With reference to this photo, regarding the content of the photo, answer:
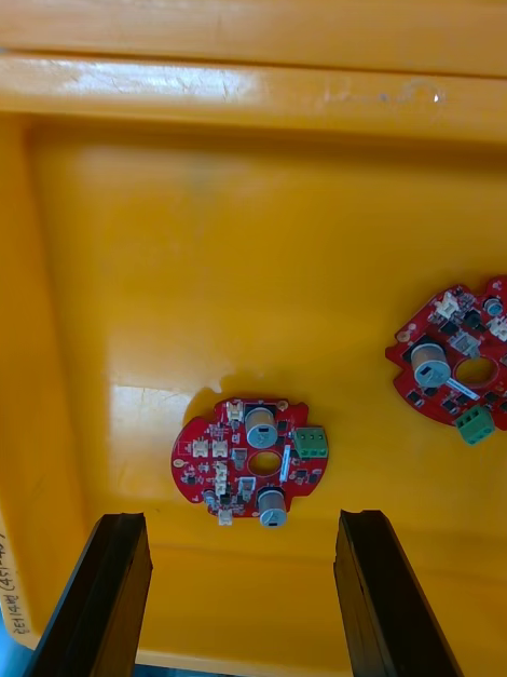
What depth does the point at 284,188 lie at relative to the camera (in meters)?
0.187

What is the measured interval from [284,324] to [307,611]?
0.645 ft

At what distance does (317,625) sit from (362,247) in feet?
0.786

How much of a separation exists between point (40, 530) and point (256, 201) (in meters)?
0.222

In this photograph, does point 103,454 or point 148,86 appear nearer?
point 148,86

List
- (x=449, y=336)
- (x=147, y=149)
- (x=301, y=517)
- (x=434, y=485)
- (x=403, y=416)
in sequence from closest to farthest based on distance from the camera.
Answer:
(x=147, y=149) → (x=449, y=336) → (x=403, y=416) → (x=434, y=485) → (x=301, y=517)

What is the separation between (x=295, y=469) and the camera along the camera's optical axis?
255 millimetres

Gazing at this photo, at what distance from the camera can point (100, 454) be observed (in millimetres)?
269

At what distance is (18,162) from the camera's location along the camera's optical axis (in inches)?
7.15

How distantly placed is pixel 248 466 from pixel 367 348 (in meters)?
0.099

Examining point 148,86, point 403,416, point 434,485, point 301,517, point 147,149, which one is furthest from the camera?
point 301,517

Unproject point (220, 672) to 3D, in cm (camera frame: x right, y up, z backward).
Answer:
(-2.0, -20.4, -26.3)

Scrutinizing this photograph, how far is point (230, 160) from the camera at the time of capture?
18.3 cm

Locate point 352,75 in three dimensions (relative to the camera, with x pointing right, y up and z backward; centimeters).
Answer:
(2.7, 7.1, -11.2)

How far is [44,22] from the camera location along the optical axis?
0.366 feet

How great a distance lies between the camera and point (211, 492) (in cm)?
25.5

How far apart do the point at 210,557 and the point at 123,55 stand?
0.300m

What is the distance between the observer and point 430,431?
0.243m

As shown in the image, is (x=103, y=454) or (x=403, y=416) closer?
(x=403, y=416)

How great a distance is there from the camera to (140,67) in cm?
11.5

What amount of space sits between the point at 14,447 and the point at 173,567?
0.494ft

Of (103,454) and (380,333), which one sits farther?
(103,454)

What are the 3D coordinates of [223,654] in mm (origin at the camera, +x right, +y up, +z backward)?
(-18, -193, -261)
